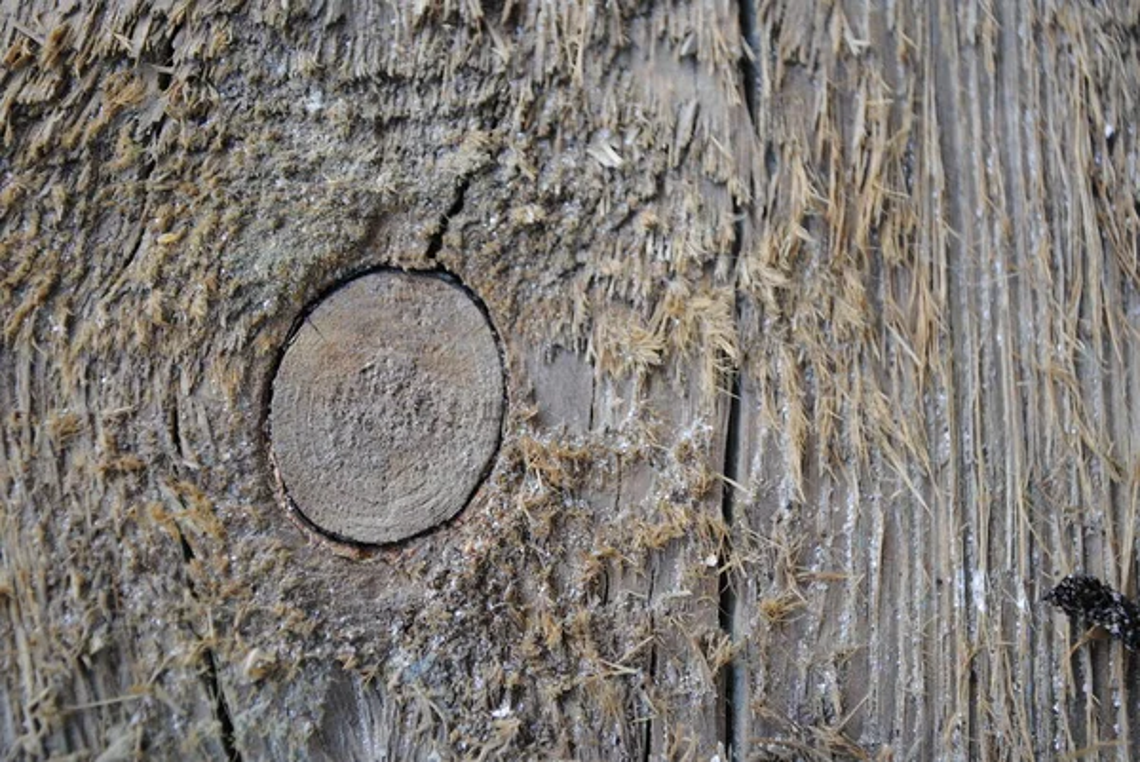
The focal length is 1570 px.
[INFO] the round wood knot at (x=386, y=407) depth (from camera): 18 cm.
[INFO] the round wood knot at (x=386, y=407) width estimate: 3 cm.
